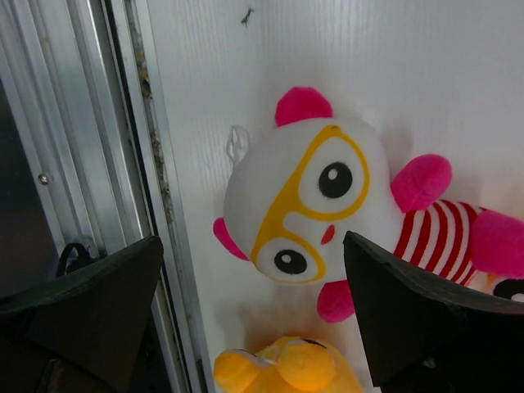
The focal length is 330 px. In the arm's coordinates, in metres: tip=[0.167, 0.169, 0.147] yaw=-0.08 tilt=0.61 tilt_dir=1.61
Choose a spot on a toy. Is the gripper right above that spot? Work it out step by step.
Toy: pixel (297, 364)
Where the gripper would land: (261, 210)
Offset right in the image ~ 0.024 m
Offset up in the image ~ -0.122 m
Image right, in the arm's axes = (cos(yaw), sin(yaw)) = (cos(-0.08), sin(-0.08)) = (0.997, -0.080)
Image up, in the arm's axes = (-sin(yaw), cos(yaw)) = (0.080, 0.997)
Move = offset right * image right + offset up * image up = 0.024 * (0.997, -0.080) + (-0.122) * (0.080, 0.997) = (0.014, -0.124) m
Target = tip + move = (0.167, 0.169) + (0.014, -0.124) = (0.181, 0.045) m
Length of the move = sqrt(0.014**2 + (-0.124)**2) = 0.125 m
Lined up (within 0.02 m)? 0.125 >= 0.02, so no
